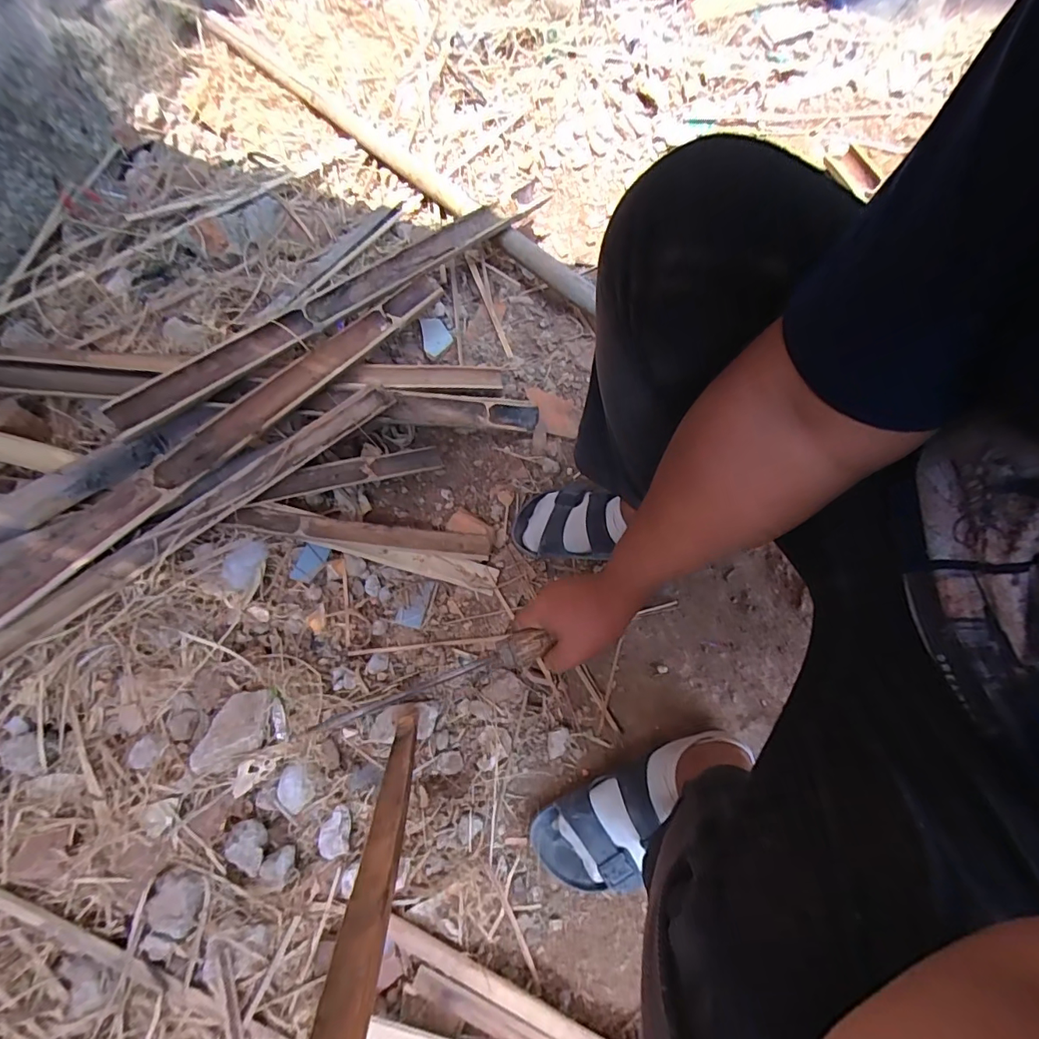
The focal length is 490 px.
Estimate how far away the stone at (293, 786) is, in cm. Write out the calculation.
Opposite edges: (294, 763), (294, 816)
Real size ≈ 6.3 cm
Size in the image = 816 - 763 = 53 px
Distance = focal length × real size / size in the image = 490 × 6.3 / 53 = 58.2 cm
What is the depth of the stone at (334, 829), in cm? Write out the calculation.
Opposite edges: (337, 806), (331, 861)
Real size ≈ 6.5 cm
Size in the image = √((337 - 331)² + (861 - 806)²) = 55 px
Distance = focal length × real size / size in the image = 490 × 6.5 / 55 = 57.9 cm
